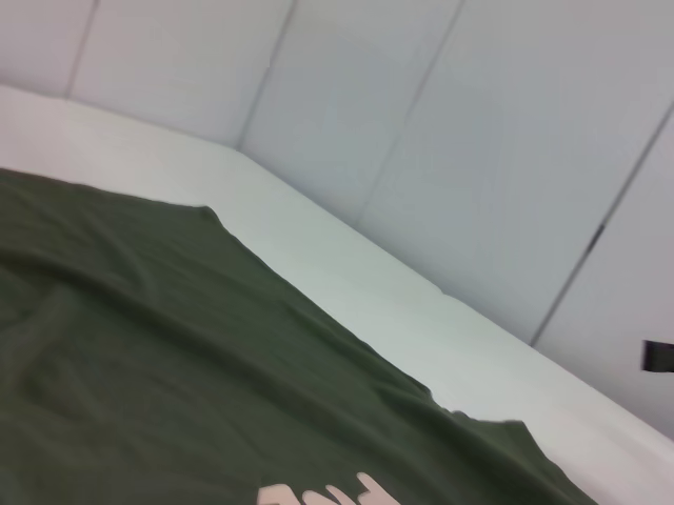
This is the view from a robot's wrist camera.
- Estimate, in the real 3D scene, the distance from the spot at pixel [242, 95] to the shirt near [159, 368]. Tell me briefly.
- Straight line: 91.6 cm.
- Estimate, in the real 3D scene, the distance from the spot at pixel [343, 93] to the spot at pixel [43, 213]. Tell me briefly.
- Straight line: 71.2 cm.
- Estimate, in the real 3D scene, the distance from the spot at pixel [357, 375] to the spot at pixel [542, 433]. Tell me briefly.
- Straight line: 21.4 cm.
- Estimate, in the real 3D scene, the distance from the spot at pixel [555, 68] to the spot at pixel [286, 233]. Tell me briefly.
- Straight line: 47.2 cm.
